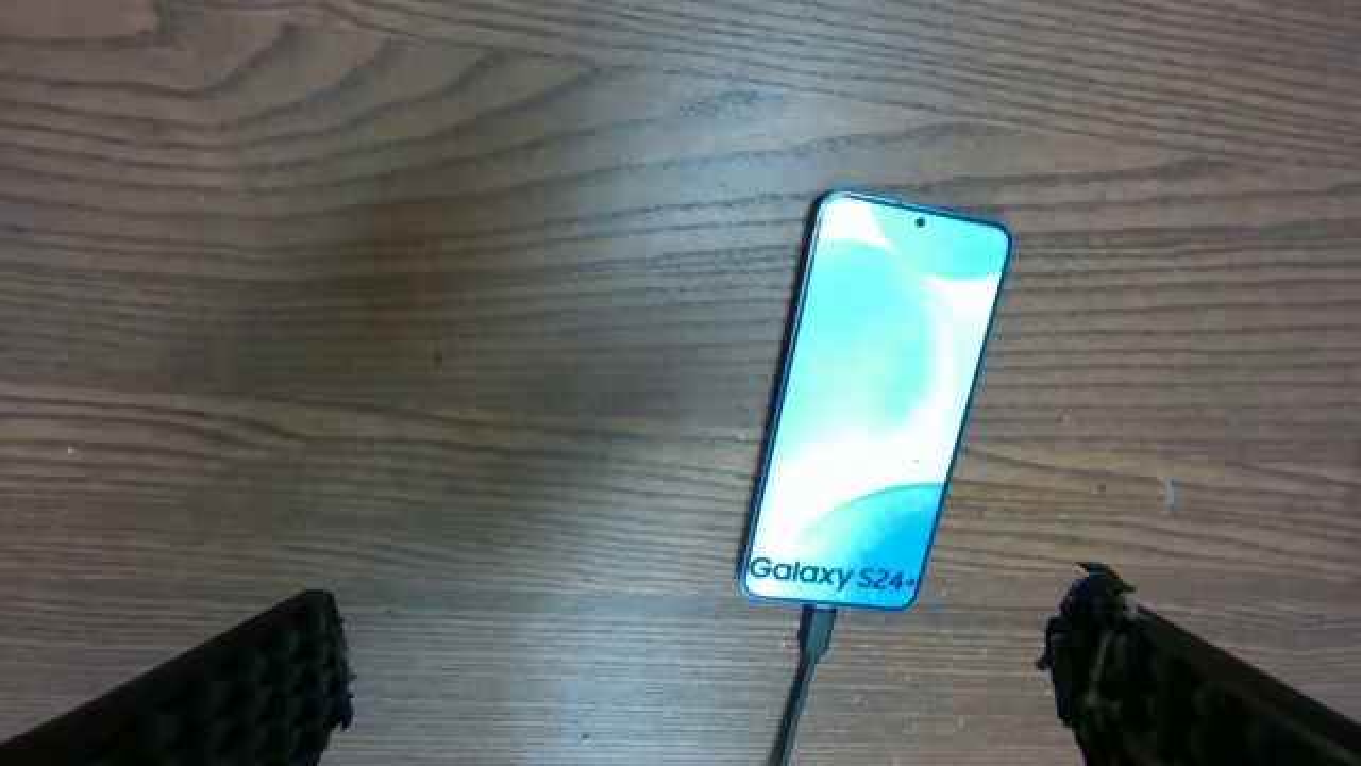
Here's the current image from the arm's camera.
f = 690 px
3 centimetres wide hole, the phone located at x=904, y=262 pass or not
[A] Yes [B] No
[B]
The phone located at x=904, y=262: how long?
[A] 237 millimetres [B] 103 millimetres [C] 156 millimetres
[C]
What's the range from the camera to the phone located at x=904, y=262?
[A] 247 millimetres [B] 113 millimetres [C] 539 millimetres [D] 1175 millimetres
[A]
